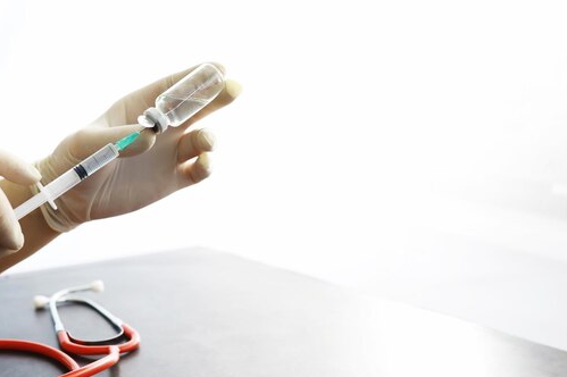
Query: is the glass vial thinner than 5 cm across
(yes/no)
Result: Yes
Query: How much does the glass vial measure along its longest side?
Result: 7.7 cm
